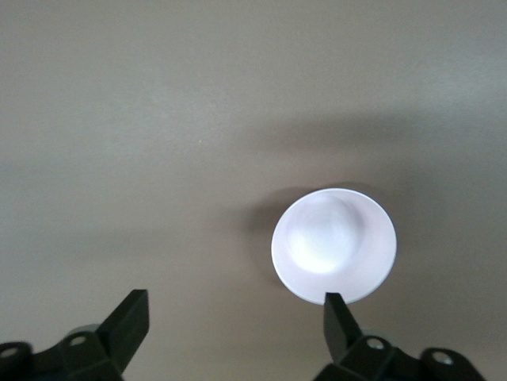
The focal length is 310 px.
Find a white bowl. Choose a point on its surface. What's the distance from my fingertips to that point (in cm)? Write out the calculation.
Where the fingertips would meet: pixel (236, 310), depth: about 16.4 cm
White bowl: pixel (333, 244), depth: about 33.2 cm
Ahead = object depth - fingertip depth = 33.2 - 16.4 = 16.8 cm
Right of the fingertips: about 9.4 cm
Down from the fingertips: about -0.8 cm
Total distance = sqrt(ahead^2 + right^2 + down^2) = sqrt(16.8^2 + 9.4^2 + (-0.8)^2) = 19.3 cm
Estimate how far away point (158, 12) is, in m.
0.296
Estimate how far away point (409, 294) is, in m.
0.342
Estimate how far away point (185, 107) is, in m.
0.312
